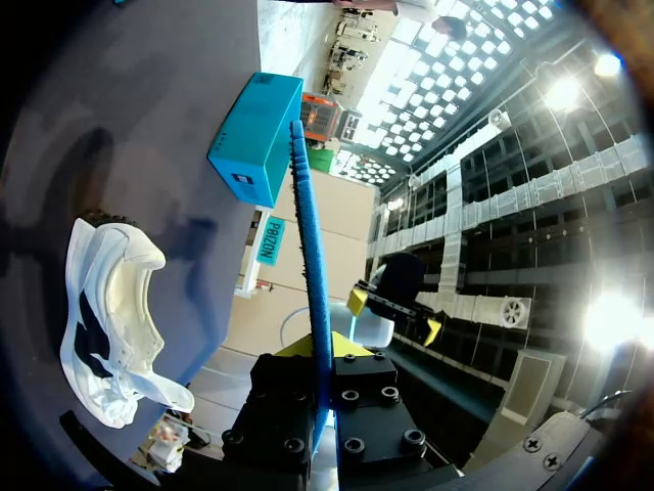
1. Depth reading at the point at (468, 157)? Answer in m. A rough figure will do.
4.4
2. For this image, is the point at (409, 110) less than 9 meters away from the camera?
Yes.
3. Find which of the point at (400, 358) and the point at (503, 185) lies farther from the camera.
point at (400, 358)
4. Where along the depth axis is the point at (473, 174), counting from the camera? Answer in m. A rough figure will do.
4.4
5. Could you estimate how far the point at (242, 402) is from the camera? Answer in m. A rough figure will do.
1.9
